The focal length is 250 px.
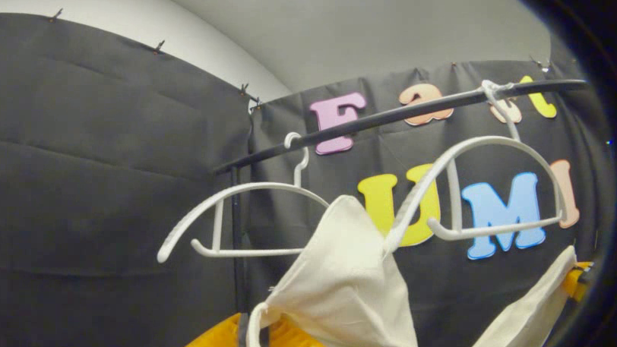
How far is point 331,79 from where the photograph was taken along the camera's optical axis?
9.983ft

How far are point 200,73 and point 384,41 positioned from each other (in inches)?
85.40

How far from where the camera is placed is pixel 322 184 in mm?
1047

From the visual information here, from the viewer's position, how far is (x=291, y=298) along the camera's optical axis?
109 mm

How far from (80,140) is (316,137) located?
0.74 metres

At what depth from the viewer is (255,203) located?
107.4cm

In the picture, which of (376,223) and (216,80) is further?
(216,80)

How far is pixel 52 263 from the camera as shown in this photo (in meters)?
0.34

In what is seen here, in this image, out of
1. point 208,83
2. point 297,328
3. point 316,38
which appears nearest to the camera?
point 297,328

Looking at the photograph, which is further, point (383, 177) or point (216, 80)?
point (216, 80)

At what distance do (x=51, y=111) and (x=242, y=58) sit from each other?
89.64 inches

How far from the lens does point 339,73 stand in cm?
292.0

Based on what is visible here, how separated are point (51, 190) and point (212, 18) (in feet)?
8.50

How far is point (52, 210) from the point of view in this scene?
38.1 centimetres

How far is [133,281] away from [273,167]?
0.83 m

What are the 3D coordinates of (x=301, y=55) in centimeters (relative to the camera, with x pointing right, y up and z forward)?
(0.0, 163.1, 264.4)

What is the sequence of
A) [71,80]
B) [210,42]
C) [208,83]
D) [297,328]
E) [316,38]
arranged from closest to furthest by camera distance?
[297,328]
[71,80]
[208,83]
[210,42]
[316,38]

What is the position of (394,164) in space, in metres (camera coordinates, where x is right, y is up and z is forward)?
(0.356, 0.046, 0.953)

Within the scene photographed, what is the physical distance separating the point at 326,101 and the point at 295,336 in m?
1.24

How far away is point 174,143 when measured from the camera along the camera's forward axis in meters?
0.85

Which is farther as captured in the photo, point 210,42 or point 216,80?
point 210,42

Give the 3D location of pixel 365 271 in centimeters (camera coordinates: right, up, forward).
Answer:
(3.2, -5.6, 11.4)

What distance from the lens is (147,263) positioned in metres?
0.61
